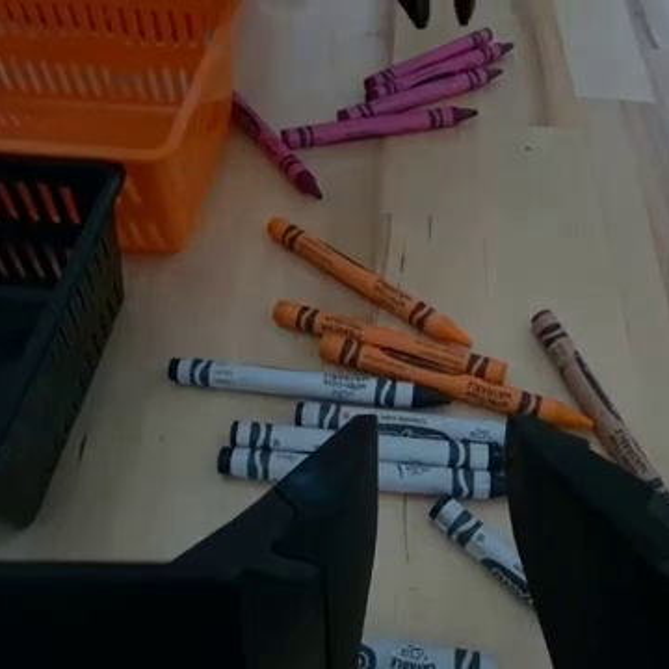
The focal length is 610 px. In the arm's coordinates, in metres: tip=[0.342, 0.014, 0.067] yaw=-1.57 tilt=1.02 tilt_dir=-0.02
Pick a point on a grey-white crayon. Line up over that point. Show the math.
Grey-white crayon: pixel (459, 523)
Going straight down, the gripper lands at: (412, 567)
Error right in the image ≈ 0.014 m
Error up in the image ≈ 0.011 m
Image right, in the arm's axes = (cos(yaw), sin(yaw)) = (cos(-1.57), sin(-1.57)) = (0.001, -1.000)
Image up, in the arm's axes = (-sin(yaw), cos(yaw)) = (1.000, 0.001)
Move = error right × image right + error up × image up = 0.014 × (0.001, -1.000) + 0.011 × (1.000, 0.001) = (0.011, -0.014) m
Goal = tip + move = (0.342, 0.014) + (0.011, -0.014) = (0.353, 0.000) m
Length of the move = √(0.011² + (-0.014)²) = 0.018 m
Lined up before moving (within 0.02 m)? 0.018 < 0.02, so yes
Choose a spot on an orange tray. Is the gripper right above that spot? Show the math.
Orange tray: pixel (47, 77)
Going straight down, the gripper lands at: (412, 567)
Error right in the image ≈ -0.165 m
Error up in the image ≈ 0.209 m
Image right, in the arm's axes = (cos(yaw), sin(yaw)) = (cos(-1.57), sin(-1.57)) = (0.001, -1.000)
Image up, in the arm's axes = (-sin(yaw), cos(yaw)) = (1.000, 0.001)
Move = error right × image right + error up × image up = -0.165 × (0.001, -1.000) + 0.209 × (1.000, 0.001) = (0.209, 0.165) m
Goal = tip + move = (0.342, 0.014) + (0.209, 0.165) = (0.551, 0.179) m
Length of the move = √(0.209² + 0.165²) = 0.266 m
Lined up (within 0.02 m)? 0.266 ≥ 0.02, so no
